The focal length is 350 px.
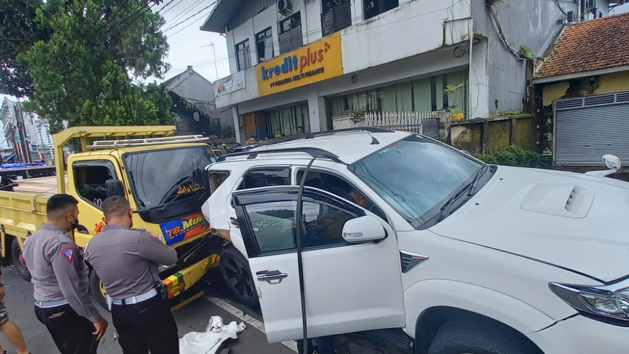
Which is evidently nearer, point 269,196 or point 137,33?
point 269,196

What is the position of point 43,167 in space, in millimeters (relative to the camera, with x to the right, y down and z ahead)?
(-6799, -240, 8353)

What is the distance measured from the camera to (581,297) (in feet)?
5.81

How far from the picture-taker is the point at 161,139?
4659 millimetres

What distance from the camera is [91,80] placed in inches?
343

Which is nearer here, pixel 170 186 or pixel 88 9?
pixel 170 186

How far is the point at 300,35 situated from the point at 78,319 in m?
12.8

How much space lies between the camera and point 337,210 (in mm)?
2545

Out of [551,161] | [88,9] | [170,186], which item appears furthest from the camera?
[551,161]

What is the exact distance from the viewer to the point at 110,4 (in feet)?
30.5

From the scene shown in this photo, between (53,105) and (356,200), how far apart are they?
9146 millimetres

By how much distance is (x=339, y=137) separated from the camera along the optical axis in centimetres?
383

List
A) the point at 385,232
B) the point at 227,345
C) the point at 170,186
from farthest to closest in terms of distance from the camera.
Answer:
the point at 170,186, the point at 227,345, the point at 385,232

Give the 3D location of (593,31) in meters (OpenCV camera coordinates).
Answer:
(8.63, -4.48, 11.58)

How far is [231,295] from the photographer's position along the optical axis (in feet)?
14.5

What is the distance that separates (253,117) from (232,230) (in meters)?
14.3

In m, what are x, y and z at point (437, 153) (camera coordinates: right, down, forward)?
(1.18, -0.22, 3.46)

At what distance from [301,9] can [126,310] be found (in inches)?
515

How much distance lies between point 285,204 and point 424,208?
3.32ft

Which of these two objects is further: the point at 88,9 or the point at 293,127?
the point at 293,127

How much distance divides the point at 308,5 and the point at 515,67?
7173mm

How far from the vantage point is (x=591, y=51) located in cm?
1048

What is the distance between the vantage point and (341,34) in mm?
11317
